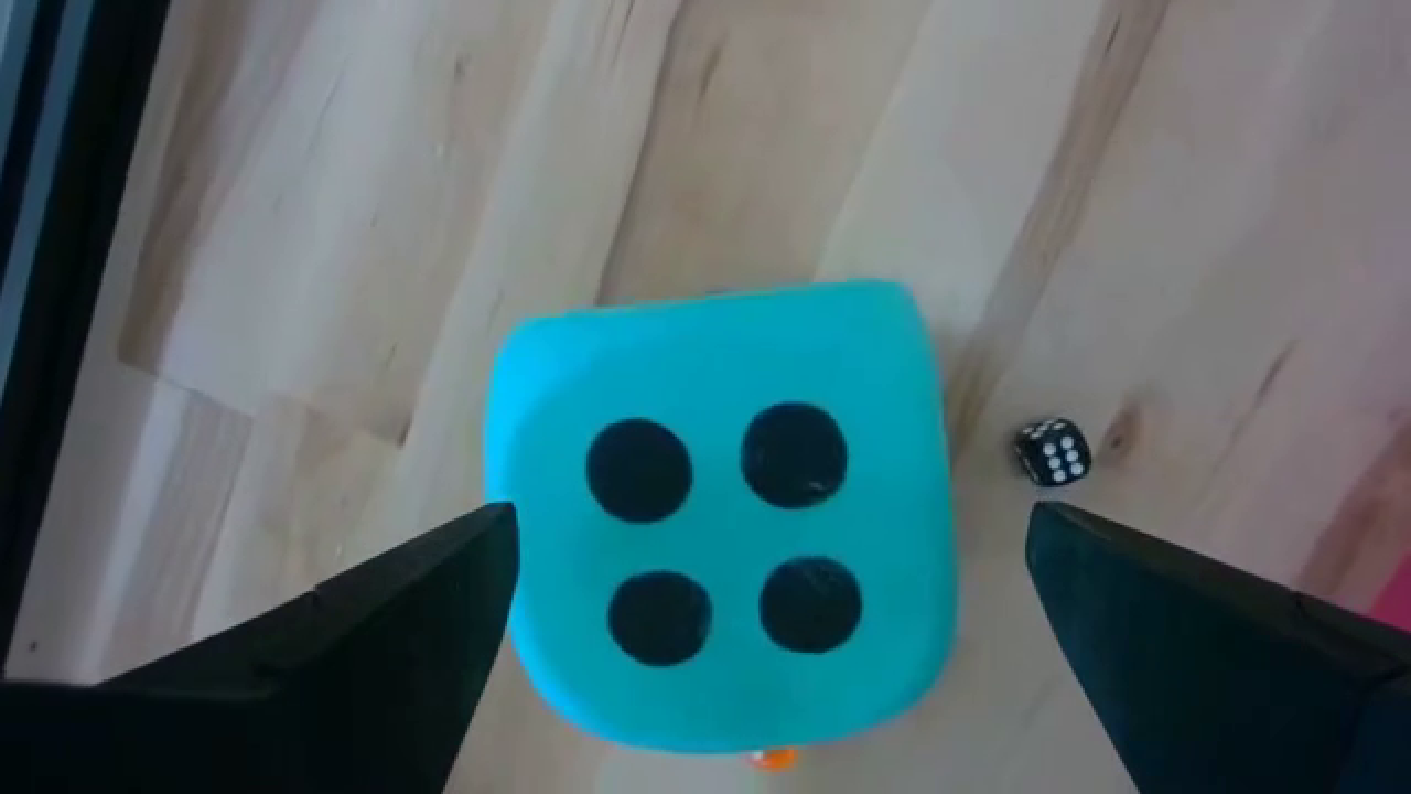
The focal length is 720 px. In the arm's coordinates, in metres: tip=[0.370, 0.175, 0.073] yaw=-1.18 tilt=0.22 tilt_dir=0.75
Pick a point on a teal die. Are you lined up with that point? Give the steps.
Teal die: at (728, 530)
Where the gripper would land: (777, 516)
Offset right in the image ~ -0.008 m
Offset up in the image ~ -0.002 m
Image right, in the arm's axes = (cos(yaw), sin(yaw)) = (cos(-1.18), sin(-1.18)) = (0.381, -0.925)
Image up, in the arm's axes = (-sin(yaw), cos(yaw)) = (0.925, 0.381)
Move = offset right * image right + offset up * image up = -0.008 * (0.381, -0.925) + (-0.002) * (0.925, 0.381) = (-0.005, 0.007) m
Target = tip + move = (0.370, 0.175) + (-0.005, 0.007) = (0.365, 0.182) m
Length of the move = sqrt((-0.005)**2 + 0.007**2) = 0.009 m
Lined up (within 0.02 m)? 0.009 < 0.02, so yes
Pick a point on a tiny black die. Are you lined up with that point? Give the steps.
Tiny black die: at (1052, 455)
Where the gripper would land: (777, 516)
Offset right in the image ~ 0.068 m
Offset up in the image ~ -0.002 m
Image right, in the arm's axes = (cos(yaw), sin(yaw)) = (cos(-1.18), sin(-1.18)) = (0.381, -0.925)
Image up, in the arm's axes = (-sin(yaw), cos(yaw)) = (0.925, 0.381)
Move = offset right * image right + offset up * image up = 0.068 * (0.381, -0.925) + (-0.002) * (0.925, 0.381) = (0.024, -0.064) m
Target = tip + move = (0.370, 0.175) + (0.024, -0.064) = (0.394, 0.111) m
Length of the move = sqrt(0.024**2 + (-0.064)**2) = 0.068 m
Lined up (within 0.02 m)? 0.068 >= 0.02, so no
